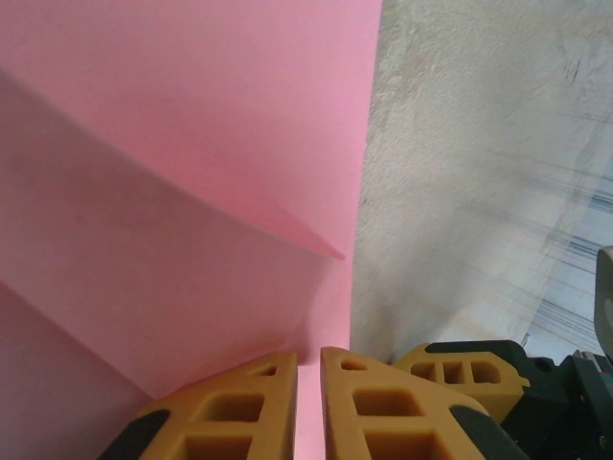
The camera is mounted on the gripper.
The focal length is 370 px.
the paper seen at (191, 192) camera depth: 5.8 cm.
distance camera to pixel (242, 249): 7.0 cm.
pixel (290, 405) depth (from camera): 7.2 cm.
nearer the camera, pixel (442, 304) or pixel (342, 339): Pixel (342, 339).
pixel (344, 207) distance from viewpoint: 9.1 cm.
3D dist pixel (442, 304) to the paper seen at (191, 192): 16.4 cm.
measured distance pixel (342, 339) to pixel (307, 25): 8.7 cm.
